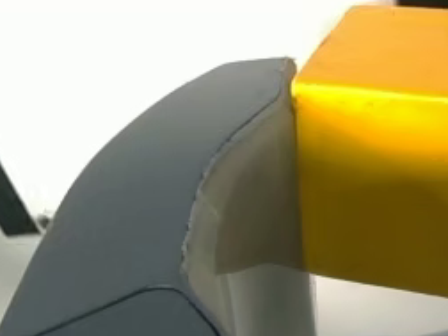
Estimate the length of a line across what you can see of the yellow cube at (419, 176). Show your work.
Actual size ≈ 5.0 cm
Edges: (414, 290), (428, 9)
Apparent size = √((428 − 414)² + (290 − 9)²) = 281 px
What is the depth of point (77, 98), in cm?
25.2
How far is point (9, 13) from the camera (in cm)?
24.0
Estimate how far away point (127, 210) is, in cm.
8.7
